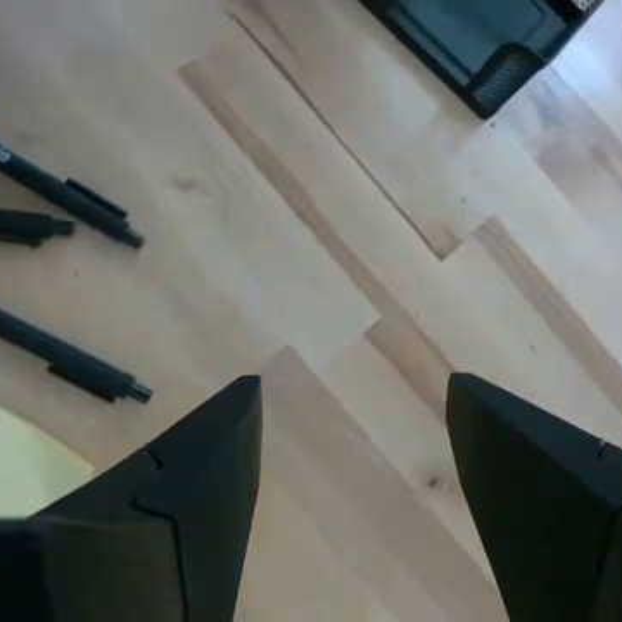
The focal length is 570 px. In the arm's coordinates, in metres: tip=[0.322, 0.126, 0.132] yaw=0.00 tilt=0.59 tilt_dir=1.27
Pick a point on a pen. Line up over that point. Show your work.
Pen: at (80, 368)
Where the gripper would land: (272, 417)
Offset right in the picture ≈ -0.081 m
Offset up in the picture ≈ 0.019 m
Picture right, in the arm's axes = (cos(yaw), sin(yaw)) = (cos(0.00), sin(0.00)) = (1.000, 0.000)
Picture up, in the arm's axes = (-sin(yaw), cos(yaw)) = (0.000, 1.000)
Move = offset right × picture right + offset up × picture up = -0.081 × (1.000, 0.000) + 0.019 × (0.000, 1.000) = (-0.081, 0.019) m
New position = tip + move = (0.322, 0.126) + (-0.081, 0.019) = (0.241, 0.145) m
Length of the move = √((-0.081)² + 0.019²) = 0.083 m
Lined up to begin with (within 0.02 m)? 0.083 ≥ 0.02, so no
